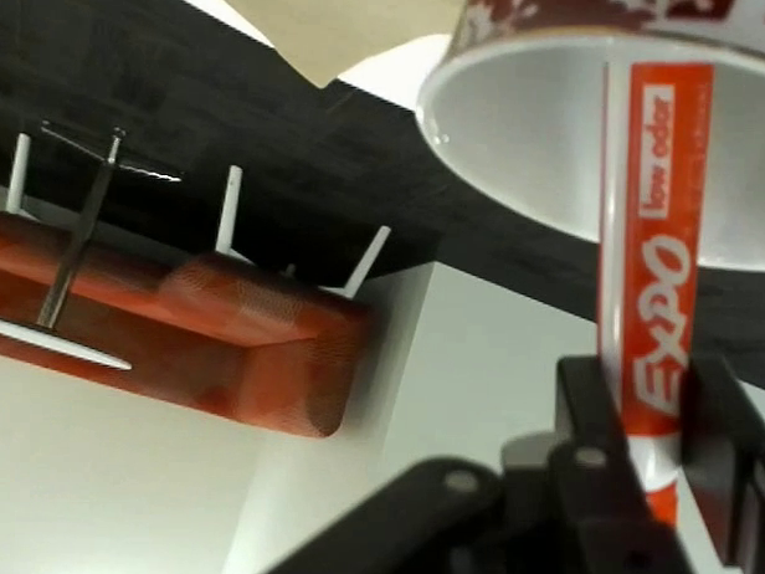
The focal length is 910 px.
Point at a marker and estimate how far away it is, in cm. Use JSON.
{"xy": [655, 275], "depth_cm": 16.4}
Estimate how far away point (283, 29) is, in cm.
36.1
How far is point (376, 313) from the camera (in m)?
5.020
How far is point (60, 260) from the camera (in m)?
4.989
